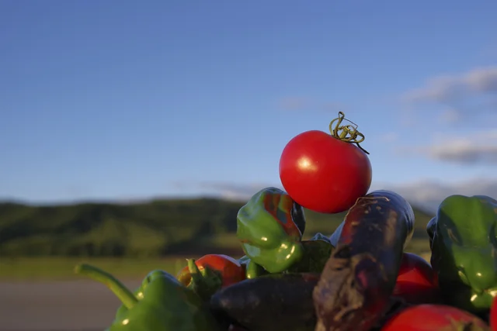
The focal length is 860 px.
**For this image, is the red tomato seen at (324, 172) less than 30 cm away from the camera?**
No.

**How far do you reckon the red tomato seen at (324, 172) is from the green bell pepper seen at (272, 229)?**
6.2 cm.

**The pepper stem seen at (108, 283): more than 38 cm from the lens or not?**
Yes.

